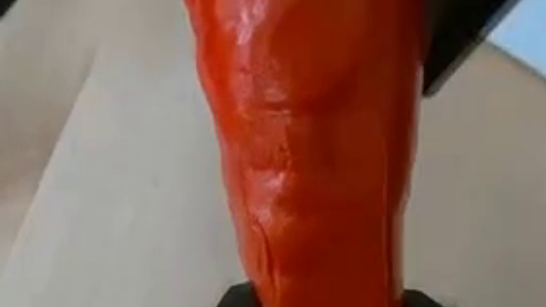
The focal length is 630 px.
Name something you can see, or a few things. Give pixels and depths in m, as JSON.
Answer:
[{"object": "carrot", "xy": [307, 135], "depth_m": 0.082}]

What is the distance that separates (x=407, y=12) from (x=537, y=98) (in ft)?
0.914

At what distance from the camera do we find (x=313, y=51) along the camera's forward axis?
79mm

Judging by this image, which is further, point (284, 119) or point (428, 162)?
point (428, 162)

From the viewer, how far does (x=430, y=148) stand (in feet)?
1.016

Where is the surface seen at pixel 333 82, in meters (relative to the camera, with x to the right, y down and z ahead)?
(0.008, -0.009, 0.080)

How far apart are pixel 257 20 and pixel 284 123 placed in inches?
0.52

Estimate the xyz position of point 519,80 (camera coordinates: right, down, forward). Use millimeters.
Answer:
(132, -39, 340)

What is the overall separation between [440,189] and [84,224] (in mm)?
163

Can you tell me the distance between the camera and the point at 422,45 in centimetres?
8.8

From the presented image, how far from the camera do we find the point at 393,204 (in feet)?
0.282

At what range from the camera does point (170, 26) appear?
346mm

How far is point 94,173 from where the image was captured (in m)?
0.289

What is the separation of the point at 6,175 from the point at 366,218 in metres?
0.241

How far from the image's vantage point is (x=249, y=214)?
0.087m

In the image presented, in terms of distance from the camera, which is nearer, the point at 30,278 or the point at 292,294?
the point at 292,294

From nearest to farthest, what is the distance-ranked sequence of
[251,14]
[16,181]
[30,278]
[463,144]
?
1. [251,14]
2. [30,278]
3. [16,181]
4. [463,144]

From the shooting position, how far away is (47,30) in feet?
1.110
